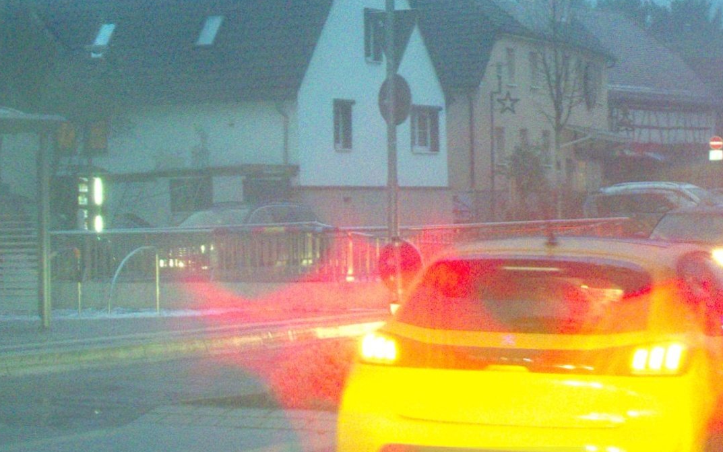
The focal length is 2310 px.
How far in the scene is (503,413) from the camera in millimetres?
9656

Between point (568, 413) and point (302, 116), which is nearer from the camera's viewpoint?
point (568, 413)

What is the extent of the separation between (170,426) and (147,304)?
560 inches

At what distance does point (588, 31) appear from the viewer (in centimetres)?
4673

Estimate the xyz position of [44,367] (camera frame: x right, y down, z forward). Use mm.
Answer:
(-2857, 1265, 20812)

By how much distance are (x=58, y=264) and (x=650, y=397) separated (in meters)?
16.7

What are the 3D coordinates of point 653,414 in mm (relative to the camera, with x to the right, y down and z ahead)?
(1211, 775, 9552)

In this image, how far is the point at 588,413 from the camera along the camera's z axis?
31.4 ft

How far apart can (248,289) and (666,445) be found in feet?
66.6

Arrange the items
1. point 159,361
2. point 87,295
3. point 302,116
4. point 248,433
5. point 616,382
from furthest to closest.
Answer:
point 302,116, point 87,295, point 159,361, point 248,433, point 616,382

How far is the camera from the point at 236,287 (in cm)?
2974

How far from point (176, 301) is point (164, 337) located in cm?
557

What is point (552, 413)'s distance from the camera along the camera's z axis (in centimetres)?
959

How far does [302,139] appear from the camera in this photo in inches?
2285

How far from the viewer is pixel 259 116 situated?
5872 cm

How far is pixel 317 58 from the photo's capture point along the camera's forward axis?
191 feet

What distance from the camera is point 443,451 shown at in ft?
31.6

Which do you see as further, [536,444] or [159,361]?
[159,361]

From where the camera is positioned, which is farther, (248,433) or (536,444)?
(248,433)

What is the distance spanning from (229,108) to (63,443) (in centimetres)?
4416

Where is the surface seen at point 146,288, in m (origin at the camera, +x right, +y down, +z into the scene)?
(-2.83, 0.82, 30.35)

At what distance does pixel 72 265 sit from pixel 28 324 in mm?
5525

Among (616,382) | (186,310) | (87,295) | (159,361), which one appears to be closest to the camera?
(616,382)
